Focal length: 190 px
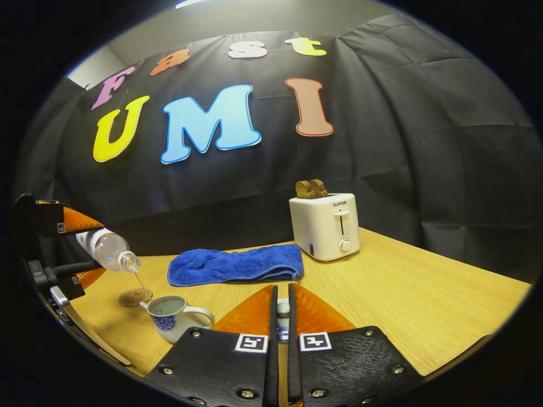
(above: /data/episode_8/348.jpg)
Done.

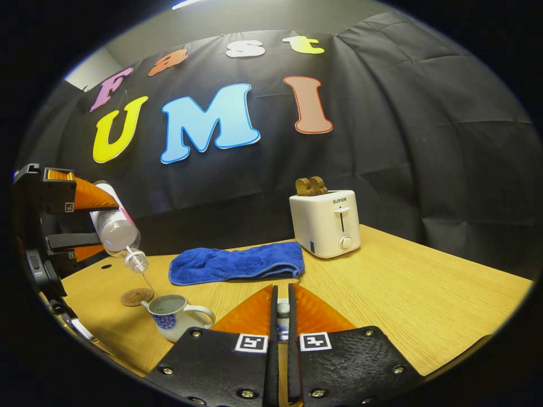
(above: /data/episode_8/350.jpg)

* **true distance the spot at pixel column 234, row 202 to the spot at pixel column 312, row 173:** 30.7cm
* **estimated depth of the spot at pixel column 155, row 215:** 59.2cm
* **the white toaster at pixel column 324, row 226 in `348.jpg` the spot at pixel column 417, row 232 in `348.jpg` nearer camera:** The white toaster at pixel column 324, row 226 in `348.jpg`
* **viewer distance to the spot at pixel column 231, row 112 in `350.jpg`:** 58.7cm
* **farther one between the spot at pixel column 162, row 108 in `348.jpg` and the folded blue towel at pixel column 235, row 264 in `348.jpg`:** The spot at pixel column 162, row 108 in `348.jpg`
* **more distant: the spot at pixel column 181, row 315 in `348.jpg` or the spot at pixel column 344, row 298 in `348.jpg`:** The spot at pixel column 344, row 298 in `348.jpg`
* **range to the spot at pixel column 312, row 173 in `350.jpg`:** 64.5cm
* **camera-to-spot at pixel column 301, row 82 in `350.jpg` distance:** 61.1cm
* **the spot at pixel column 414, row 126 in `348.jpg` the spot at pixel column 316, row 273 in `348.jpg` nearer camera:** The spot at pixel column 316, row 273 in `348.jpg`
